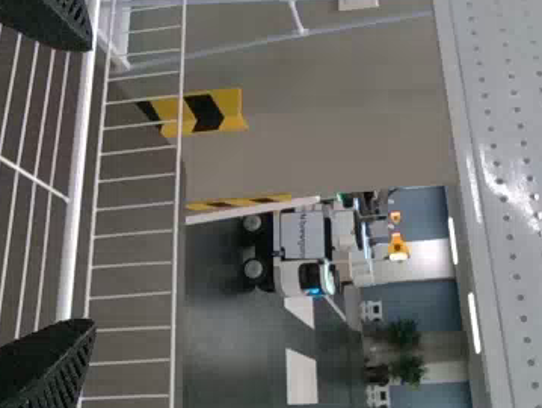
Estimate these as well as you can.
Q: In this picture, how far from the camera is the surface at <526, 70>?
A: 50.3 centimeters
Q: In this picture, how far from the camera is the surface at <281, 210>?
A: 474.6 centimeters
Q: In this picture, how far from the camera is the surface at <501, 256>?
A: 45.9 centimeters
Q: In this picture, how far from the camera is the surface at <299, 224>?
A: 467.5 centimeters
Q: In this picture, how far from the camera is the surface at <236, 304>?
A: 469.2 centimeters
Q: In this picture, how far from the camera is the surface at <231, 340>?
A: 448.5 centimeters
